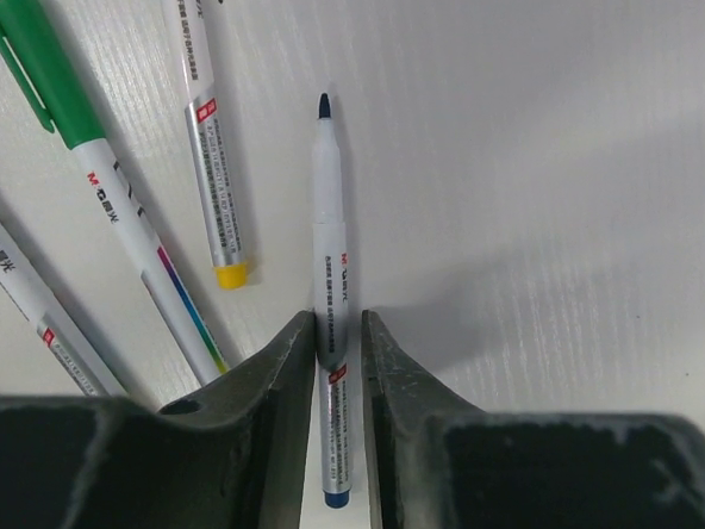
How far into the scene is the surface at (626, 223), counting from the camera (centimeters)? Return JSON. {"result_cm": 13.9}
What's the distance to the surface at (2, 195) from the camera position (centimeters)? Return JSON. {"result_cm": 14.4}
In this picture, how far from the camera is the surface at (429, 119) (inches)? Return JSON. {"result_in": 5.2}
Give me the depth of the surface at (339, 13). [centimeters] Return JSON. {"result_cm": 12.7}
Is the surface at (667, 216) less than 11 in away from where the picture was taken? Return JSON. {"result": true}
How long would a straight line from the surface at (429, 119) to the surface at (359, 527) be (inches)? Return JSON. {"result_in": 5.7}
